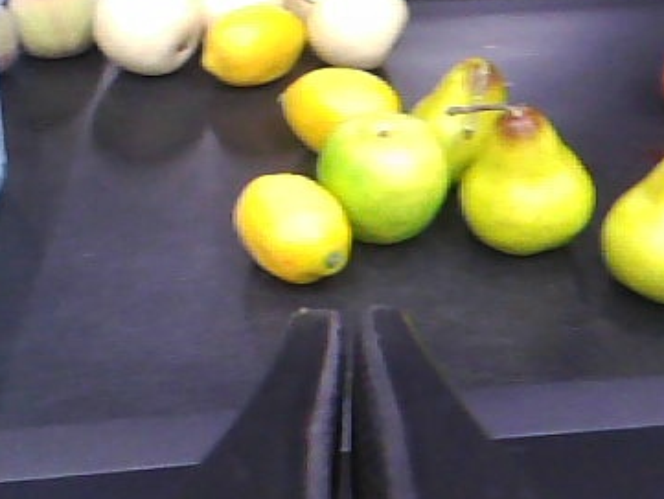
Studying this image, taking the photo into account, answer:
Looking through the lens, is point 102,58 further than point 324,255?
Yes

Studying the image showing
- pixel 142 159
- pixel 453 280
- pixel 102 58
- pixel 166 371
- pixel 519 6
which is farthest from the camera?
pixel 519 6

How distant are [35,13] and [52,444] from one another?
19.67 inches

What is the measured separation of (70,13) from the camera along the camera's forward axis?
2.482ft

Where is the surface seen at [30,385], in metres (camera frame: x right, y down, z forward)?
(-0.149, 0.067, 0.466)

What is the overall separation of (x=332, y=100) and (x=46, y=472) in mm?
343

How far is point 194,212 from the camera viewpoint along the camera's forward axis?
59.4cm

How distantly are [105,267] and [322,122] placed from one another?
0.174m

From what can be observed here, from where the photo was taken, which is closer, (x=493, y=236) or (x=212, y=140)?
(x=493, y=236)

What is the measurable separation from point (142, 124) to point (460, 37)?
0.313 meters

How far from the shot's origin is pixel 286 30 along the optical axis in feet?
2.364

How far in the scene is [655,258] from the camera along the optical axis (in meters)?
0.489

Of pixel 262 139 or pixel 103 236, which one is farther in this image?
pixel 262 139

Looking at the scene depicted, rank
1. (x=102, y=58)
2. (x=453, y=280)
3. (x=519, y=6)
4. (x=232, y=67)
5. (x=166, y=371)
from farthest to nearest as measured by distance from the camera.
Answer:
(x=519, y=6), (x=102, y=58), (x=232, y=67), (x=453, y=280), (x=166, y=371)

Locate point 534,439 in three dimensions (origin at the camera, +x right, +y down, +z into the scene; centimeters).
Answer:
(7.6, 7.1, 35.1)

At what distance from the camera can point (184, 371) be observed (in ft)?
1.564

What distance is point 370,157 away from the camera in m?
0.525

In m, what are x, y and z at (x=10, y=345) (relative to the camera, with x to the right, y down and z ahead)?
(-0.169, 0.049, 0.491)

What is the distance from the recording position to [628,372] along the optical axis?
475 mm

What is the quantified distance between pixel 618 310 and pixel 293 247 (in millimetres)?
185

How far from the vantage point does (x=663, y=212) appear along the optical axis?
1.608 feet

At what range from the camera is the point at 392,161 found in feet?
1.716

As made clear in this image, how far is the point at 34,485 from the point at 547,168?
31.9 cm
